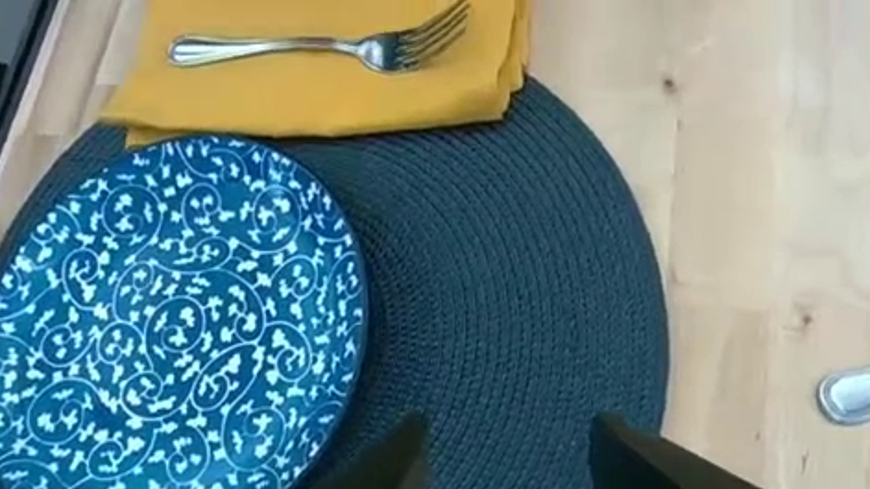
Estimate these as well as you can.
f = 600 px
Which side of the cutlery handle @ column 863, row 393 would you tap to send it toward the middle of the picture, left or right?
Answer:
right
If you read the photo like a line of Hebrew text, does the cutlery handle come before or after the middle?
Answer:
before
